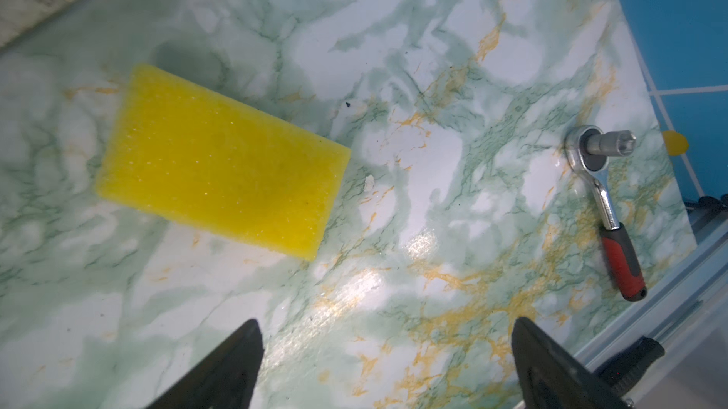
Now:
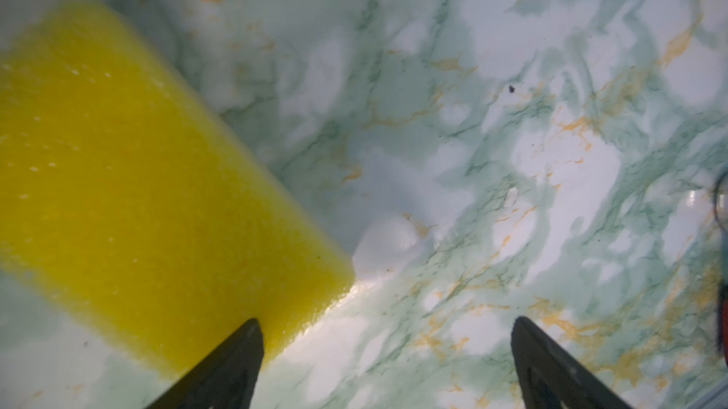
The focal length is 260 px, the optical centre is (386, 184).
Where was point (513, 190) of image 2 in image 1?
[369, 177]
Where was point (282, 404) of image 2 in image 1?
hidden
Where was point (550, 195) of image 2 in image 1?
[403, 176]
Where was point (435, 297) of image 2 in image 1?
[323, 268]
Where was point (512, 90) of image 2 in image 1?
[348, 105]
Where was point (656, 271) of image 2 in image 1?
[525, 222]
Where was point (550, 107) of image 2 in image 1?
[385, 111]
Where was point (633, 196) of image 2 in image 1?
[482, 164]
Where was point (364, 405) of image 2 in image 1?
[283, 359]
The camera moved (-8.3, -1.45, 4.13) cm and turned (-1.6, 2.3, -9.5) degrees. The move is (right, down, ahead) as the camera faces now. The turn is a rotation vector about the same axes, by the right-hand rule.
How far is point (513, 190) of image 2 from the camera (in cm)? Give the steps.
Same point in image 1: (369, 177)
Lens distortion: small
With the camera's turn undone = (369, 177) rotated by (1.6, -2.3, 9.5) degrees = (361, 166)
Parallax in x = 361 - 513 = -152 px
Pixels from centre = 361 - 386 = -25 px
Depth = (focal length × move right - pixels from centre × move ahead) / parallax = (260 × (-8.3) - (-25) × 4.13) / (-152) = (-2158 - (-103.25)) / (-152) = -2054.75 / (-152) = 13.5 cm
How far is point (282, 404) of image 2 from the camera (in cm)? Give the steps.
Same point in image 1: hidden, so can't triangulate
Depth ≈ 12.3 cm
